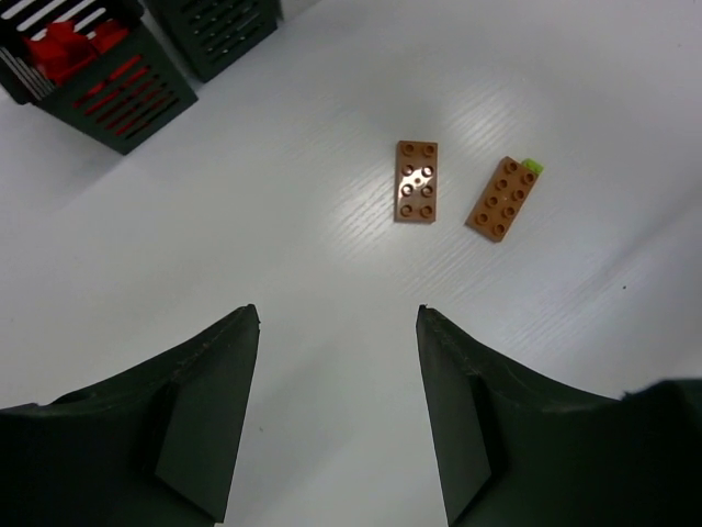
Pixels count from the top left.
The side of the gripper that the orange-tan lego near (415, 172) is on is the right.
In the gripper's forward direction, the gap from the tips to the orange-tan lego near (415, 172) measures 19.4 centimetres.
